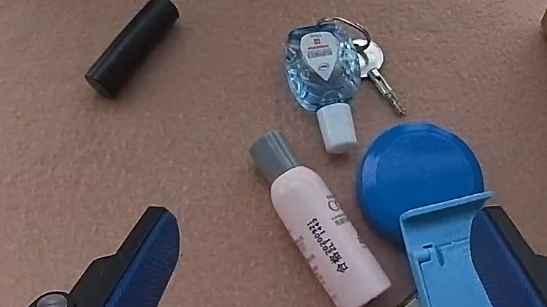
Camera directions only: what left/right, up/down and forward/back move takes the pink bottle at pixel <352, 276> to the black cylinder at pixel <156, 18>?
left 83 mm; up 92 mm; forward 51 mm

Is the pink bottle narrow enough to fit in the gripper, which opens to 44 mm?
yes

